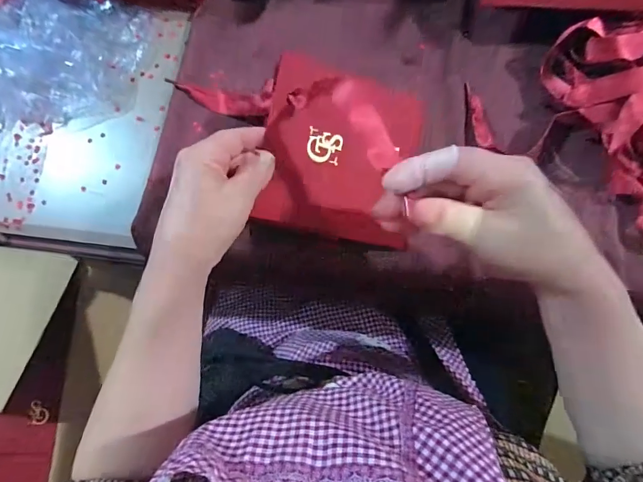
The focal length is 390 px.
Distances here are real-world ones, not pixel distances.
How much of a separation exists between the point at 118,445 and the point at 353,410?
0.173 meters

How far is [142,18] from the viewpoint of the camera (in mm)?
394

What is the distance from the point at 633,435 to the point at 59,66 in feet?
1.857

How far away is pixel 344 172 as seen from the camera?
34.0 cm

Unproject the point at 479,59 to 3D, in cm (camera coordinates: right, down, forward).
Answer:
(14.7, -16.9, 37.1)

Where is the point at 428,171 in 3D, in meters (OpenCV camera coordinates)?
(0.066, -0.043, 0.244)

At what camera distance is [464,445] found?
0.240 metres

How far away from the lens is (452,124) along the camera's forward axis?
36.6 cm

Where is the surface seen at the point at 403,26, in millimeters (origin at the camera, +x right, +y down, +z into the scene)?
(77, -202, 374)

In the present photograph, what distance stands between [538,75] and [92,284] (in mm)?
548

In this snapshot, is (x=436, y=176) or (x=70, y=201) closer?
(x=436, y=176)

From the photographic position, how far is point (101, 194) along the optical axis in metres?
0.380

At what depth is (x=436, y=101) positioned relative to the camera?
369mm

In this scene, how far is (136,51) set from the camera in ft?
1.277

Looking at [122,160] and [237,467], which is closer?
[237,467]

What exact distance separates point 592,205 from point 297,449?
309 mm

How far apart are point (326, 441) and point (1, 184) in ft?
1.311

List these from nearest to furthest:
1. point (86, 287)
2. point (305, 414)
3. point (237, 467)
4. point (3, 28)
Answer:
point (237, 467)
point (305, 414)
point (3, 28)
point (86, 287)

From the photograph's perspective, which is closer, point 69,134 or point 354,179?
point 354,179

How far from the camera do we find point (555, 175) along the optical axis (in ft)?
1.163

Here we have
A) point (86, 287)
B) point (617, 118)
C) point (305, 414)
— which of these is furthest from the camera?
point (86, 287)

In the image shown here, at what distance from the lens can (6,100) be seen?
386 mm

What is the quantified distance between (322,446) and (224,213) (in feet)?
0.541
